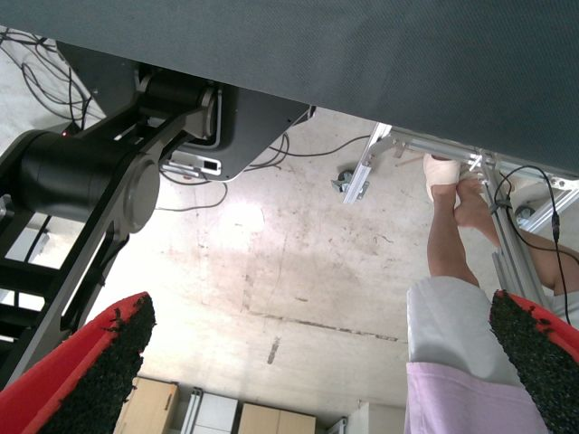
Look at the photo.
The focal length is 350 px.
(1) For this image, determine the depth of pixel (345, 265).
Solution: approximately 1.849 meters
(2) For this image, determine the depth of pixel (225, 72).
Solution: approximately 0.187 meters
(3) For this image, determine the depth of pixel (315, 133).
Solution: approximately 1.292 meters
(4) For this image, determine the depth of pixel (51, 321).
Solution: approximately 0.348 meters
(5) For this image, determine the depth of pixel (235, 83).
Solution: approximately 0.191 meters
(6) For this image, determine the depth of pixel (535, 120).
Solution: approximately 0.182 meters
